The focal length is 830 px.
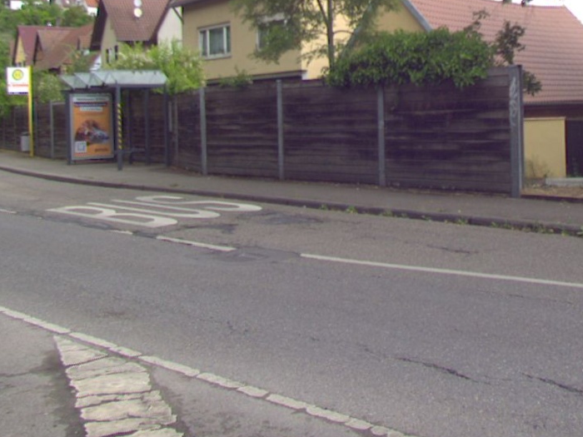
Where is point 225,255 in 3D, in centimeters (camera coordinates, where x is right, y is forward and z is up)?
(-78, 1033, -41)

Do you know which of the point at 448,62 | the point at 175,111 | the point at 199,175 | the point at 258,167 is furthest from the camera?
the point at 175,111

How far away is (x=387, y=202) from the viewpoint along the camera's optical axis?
13339 mm

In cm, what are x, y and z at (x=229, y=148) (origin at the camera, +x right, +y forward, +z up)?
(-140, 1926, 159)

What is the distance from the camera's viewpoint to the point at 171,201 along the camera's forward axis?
1644 cm

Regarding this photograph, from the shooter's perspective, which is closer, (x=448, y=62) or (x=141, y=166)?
(x=448, y=62)

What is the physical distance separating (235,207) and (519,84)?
17.3 ft

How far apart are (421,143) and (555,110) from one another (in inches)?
615

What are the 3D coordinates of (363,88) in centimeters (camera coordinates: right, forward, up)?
(137, 1552, 239)

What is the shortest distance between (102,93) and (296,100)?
1039cm

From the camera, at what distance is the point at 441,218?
457 inches

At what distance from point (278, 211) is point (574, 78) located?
71.2ft

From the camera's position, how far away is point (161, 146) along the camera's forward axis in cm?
2500

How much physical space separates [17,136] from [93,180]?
18.4m

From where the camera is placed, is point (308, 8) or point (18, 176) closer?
point (308, 8)

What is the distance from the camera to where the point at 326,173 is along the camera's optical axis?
16.6 metres

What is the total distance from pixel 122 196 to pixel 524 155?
8.83m

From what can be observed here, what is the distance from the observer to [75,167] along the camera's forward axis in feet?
88.6

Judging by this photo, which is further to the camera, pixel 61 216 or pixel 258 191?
pixel 258 191

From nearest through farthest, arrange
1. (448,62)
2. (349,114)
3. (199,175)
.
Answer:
(448,62) → (349,114) → (199,175)

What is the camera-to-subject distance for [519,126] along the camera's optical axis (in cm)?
1284

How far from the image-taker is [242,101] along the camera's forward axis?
61.1 ft

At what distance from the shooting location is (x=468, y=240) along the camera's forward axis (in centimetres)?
1005
